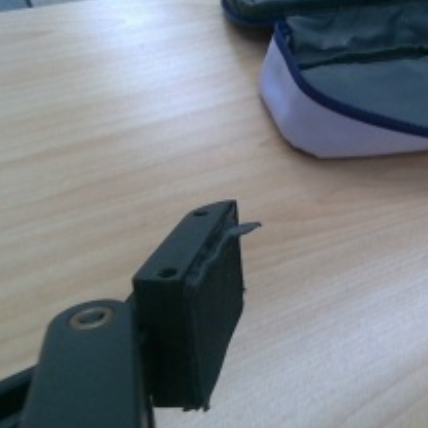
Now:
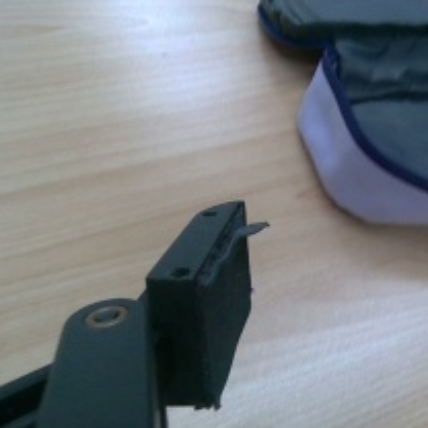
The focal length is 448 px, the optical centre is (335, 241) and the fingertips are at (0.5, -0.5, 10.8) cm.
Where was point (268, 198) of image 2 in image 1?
[235, 148]
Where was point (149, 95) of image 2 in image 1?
[130, 78]
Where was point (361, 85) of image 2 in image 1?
[313, 52]
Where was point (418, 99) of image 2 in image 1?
[366, 61]
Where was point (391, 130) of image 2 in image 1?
[343, 87]
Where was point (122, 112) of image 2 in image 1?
[108, 92]
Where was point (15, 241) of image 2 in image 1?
[26, 193]
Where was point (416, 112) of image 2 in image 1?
[365, 71]
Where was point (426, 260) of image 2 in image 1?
[375, 185]
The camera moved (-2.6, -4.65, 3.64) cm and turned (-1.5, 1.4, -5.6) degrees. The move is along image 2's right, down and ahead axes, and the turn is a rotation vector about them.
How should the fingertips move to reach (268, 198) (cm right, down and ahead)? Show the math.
Same point in image 1: (235, 148)
Lens distortion: small
Without the rotation = (235, 148) rotated by (1.5, -1.4, 5.6) degrees = (233, 125)
Parallax in y = 125 - 198 = -73 px
Pixels from centre = 125 - 241 = -116 px
Depth = (focal length × move down - pixels from centre × move ahead) / parallax = (448 × (-4.65) - (-116) × 3.64) / (-73) = (-2083.2 - (-422.24)) / (-73) = -1660.96 / (-73) = 22.8 cm
Right of the camera = (x - centre x) × depth / focal length = (268 - 335) × 22.8 / 448 = -3.4 cm
Down from the camera = (y - centre y) × depth / focal length = (198 - 241) × 22.8 / 448 = -2.2 cm
Offset = (right, down, depth) - fingertips = (-3.4, -2.2, 22.8) - (0.5, -0.5, 10.8) = (-3.9, -1.7, 12.0) cm
Would the fingertips close on that exact spot? no
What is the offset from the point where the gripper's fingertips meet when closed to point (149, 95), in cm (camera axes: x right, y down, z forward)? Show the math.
Same point in image 1: (130, 78)
Lens distortion: small
Without the rotation = (130, 78) rotated by (1.5, -1.4, 5.6) degrees = (132, 42)
Parallax in y = 42 - 95 = -53 px
Pixels from centre = 42 - 241 = -199 px
Depth = (focal length × move down - pixels from centre × move ahead) / parallax = (448 × (-4.65) - (-199) × 3.64) / (-53) = (-2083.2 - (-724.36)) / (-53) = -1358.84 / (-53) = 25.6 cm
Right of the camera = (x - centre x) × depth / focal length = (149 - 335) × 25.6 / 448 = -10.6 cm
Down from the camera = (y - centre y) × depth / focal length = (95 - 241) × 25.6 / 448 = -8.3 cm
Offset = (right, down, depth) - fingertips = (-10.6, -8.3, 25.6) - (0.5, -0.5, 10.8) = (-11.1, -7.8, 14.8) cm
Would the fingertips close on that exact spot? no
